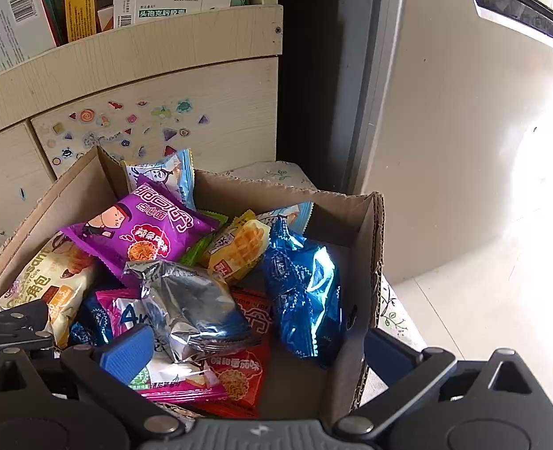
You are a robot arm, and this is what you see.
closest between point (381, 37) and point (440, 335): point (381, 37)
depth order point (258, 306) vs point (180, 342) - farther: point (258, 306)
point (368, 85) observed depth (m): 0.32
